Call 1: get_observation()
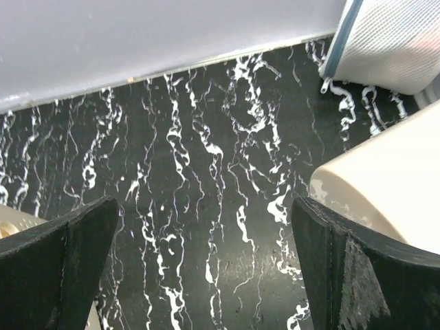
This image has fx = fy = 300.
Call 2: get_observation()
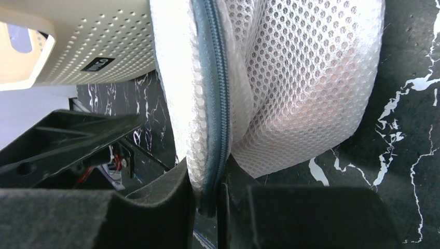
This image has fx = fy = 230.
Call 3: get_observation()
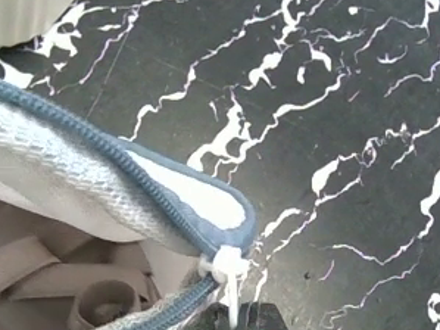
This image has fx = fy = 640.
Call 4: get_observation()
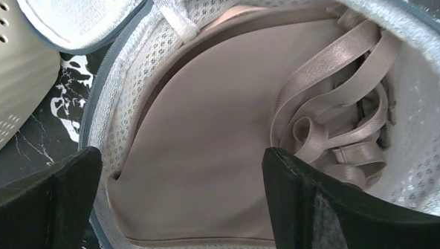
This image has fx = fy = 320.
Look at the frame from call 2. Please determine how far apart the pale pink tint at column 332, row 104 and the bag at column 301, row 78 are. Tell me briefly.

Approximately 2.5cm.

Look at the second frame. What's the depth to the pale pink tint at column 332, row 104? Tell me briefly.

The depth is 13.2cm.

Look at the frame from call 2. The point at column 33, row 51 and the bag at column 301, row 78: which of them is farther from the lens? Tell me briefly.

The point at column 33, row 51 sits farther back.

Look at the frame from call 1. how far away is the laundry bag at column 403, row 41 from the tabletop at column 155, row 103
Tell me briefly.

I'd say 38.2cm.

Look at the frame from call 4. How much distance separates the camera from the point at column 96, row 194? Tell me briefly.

The depth is 14.7cm.

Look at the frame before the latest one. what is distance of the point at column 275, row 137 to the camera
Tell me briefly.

About 36.2cm from the camera.

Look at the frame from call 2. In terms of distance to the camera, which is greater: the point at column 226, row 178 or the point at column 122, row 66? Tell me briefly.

The point at column 122, row 66, I'd say.

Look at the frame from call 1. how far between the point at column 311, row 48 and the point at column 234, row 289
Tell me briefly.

Straight line: 41.2cm.

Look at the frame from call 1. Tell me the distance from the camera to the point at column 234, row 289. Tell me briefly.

Its depth is about 39.3cm.

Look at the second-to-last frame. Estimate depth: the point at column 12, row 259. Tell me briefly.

25.3cm or so.

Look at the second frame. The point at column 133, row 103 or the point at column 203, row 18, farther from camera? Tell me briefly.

the point at column 133, row 103

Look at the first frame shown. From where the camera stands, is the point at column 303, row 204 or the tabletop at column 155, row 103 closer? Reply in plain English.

The point at column 303, row 204, by the look of it.

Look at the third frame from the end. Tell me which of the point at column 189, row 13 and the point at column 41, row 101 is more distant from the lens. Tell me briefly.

The more distant is the point at column 41, row 101.

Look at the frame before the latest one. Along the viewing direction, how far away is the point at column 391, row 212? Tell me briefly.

Roughly 36.9cm from the viewpoint.

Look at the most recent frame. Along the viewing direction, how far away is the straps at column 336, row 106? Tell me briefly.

About 15.8cm.

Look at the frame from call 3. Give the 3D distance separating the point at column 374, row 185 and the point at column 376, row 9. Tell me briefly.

12.5cm

